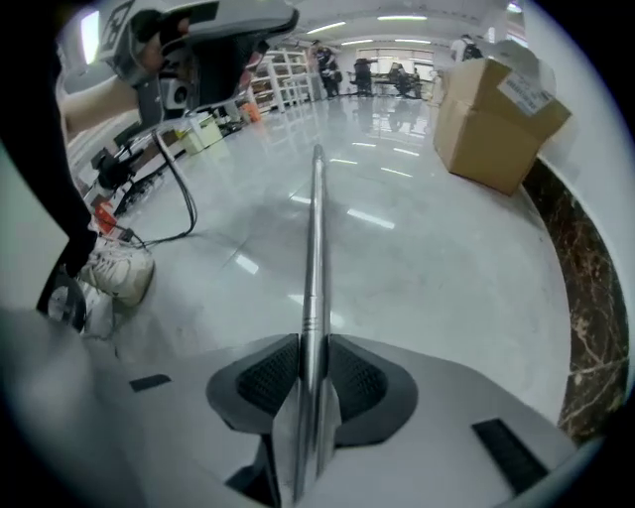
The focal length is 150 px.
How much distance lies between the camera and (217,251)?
161mm

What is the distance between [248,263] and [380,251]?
128 millimetres

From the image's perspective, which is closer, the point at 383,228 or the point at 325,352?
the point at 325,352

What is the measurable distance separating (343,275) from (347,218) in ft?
0.218

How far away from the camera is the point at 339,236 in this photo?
0.148 meters

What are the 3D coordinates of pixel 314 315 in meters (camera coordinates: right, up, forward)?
(-0.002, -0.047, 0.112)

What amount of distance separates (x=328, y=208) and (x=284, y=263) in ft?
0.269

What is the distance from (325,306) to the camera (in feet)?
0.391

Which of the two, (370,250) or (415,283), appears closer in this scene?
(415,283)

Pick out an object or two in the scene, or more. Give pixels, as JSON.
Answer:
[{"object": "white laced shoe", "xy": [114, 273]}, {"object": "black cable", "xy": [191, 210]}]

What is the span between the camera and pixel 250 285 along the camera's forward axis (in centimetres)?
13.1

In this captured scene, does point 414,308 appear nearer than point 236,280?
Yes

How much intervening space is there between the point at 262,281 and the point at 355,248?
0.298ft

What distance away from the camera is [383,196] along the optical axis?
169 millimetres

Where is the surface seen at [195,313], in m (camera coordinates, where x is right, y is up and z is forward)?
(-0.121, -0.059, 0.122)

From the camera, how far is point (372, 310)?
10.4cm

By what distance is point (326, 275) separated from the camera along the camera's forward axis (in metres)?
0.130

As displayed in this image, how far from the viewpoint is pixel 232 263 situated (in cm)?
14.8
